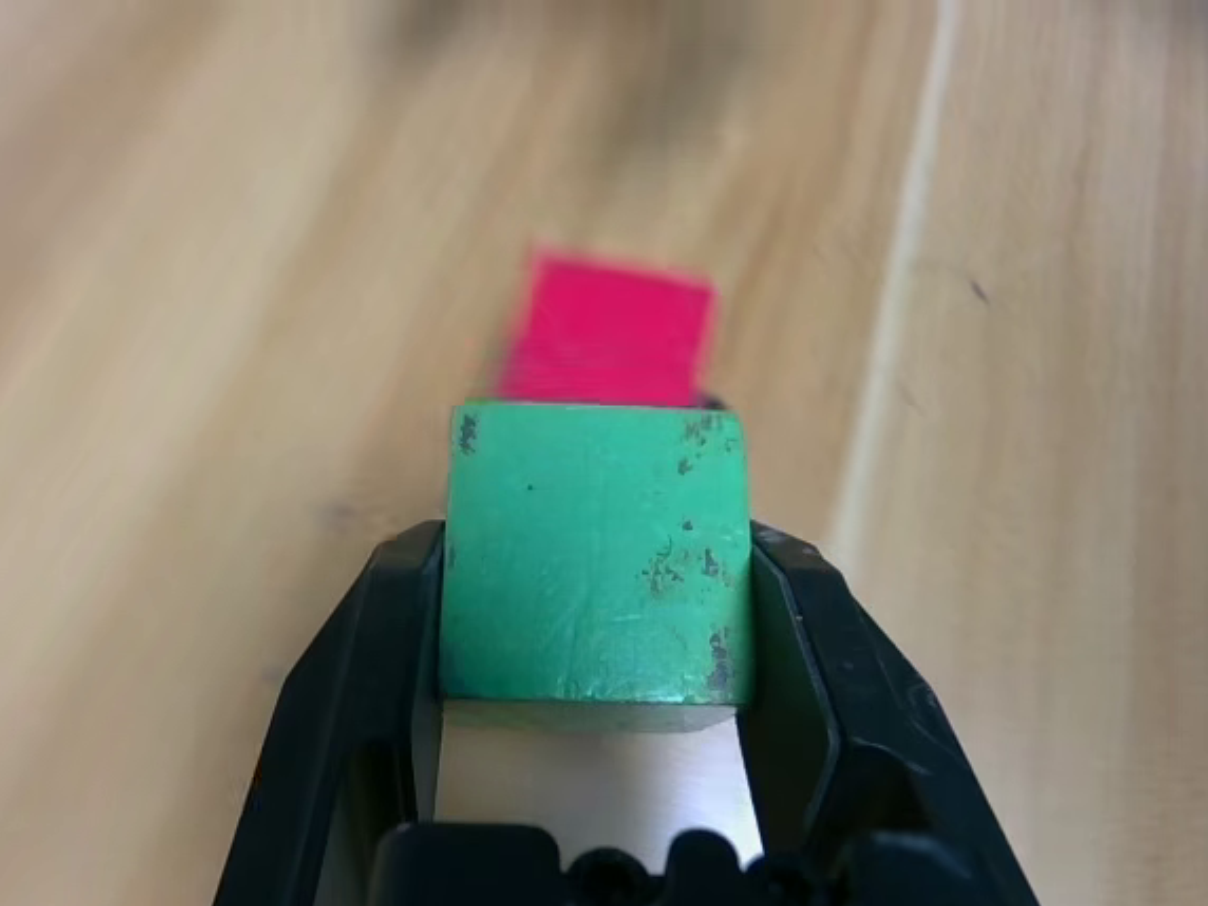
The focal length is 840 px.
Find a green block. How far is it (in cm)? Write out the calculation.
Pixel: (596, 564)
Edge pixels: (447, 561), (749, 573)
Size in pixels = sqrt((749 - 447)^2 + (573 - 561)^2) = 302 px
Real size ≈ 3.8 cm
Distance from the camera = focal length * real size / size in pixels = 840 * 3.8 / 302 = 10.6 cm
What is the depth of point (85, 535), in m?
0.203
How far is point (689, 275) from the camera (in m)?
0.228
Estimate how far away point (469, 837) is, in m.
0.063
